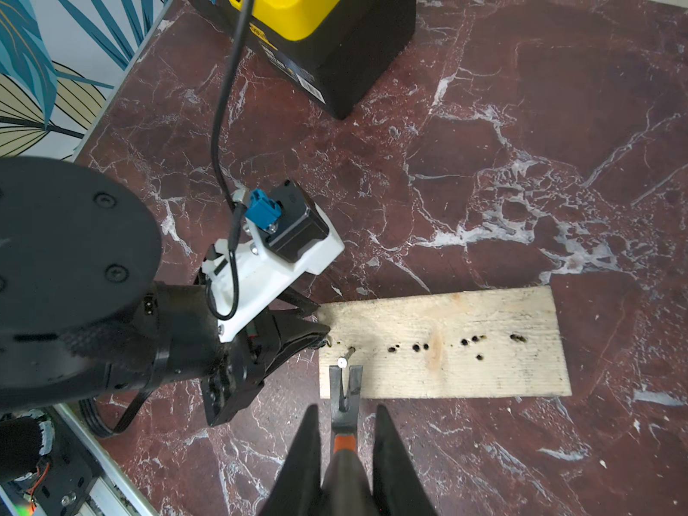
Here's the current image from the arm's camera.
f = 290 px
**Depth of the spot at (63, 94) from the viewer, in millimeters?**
473 mm

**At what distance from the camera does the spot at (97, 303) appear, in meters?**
0.089 m

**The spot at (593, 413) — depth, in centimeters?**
24.7 cm

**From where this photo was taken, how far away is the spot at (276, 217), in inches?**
6.0 in

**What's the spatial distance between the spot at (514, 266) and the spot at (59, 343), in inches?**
12.5 in

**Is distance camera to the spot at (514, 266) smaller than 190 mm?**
Nope

